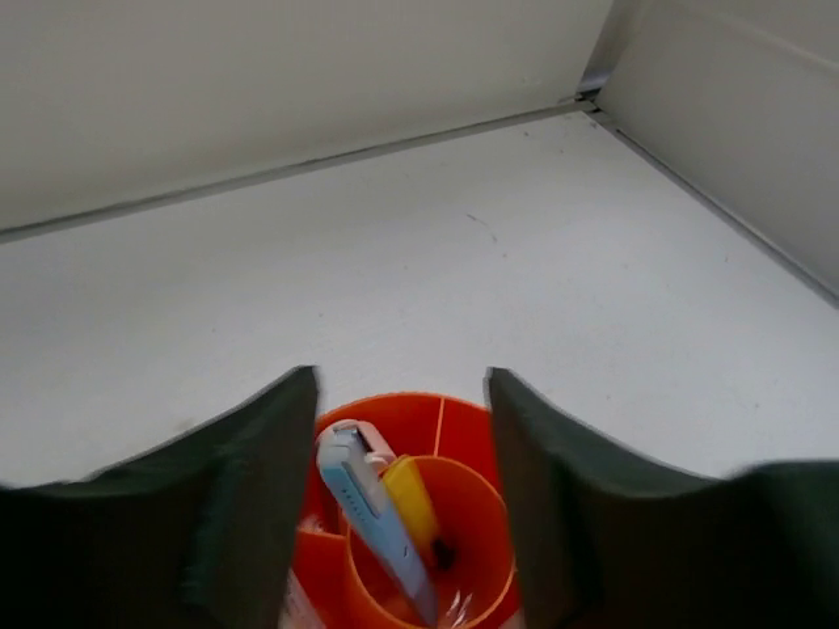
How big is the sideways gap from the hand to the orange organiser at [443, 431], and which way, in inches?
0.6 to the right
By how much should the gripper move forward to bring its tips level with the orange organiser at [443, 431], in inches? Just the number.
1.3
